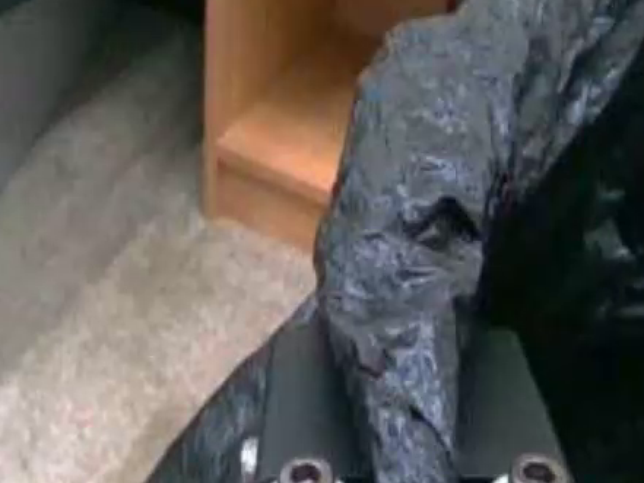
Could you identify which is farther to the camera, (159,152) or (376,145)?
(159,152)

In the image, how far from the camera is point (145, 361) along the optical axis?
600 millimetres

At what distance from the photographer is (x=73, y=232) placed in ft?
2.29

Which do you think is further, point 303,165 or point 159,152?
point 159,152

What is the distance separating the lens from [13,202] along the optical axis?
2.337ft

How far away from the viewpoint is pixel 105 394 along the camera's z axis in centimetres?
57.1

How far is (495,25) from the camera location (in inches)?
5.54

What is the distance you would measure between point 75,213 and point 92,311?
0.12 meters

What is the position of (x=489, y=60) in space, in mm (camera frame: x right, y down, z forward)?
(32, -25, 136)

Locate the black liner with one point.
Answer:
(411, 359)

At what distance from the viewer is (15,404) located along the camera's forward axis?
55.0cm

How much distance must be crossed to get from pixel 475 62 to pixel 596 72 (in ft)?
0.12

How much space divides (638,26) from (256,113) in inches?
24.05

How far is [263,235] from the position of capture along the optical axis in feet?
2.40

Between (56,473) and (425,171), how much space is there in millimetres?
470

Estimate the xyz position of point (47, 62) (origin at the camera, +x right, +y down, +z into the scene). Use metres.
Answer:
(-0.297, -0.144, 0.777)

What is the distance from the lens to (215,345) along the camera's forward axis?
0.62 metres

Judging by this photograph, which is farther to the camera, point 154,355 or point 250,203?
point 250,203
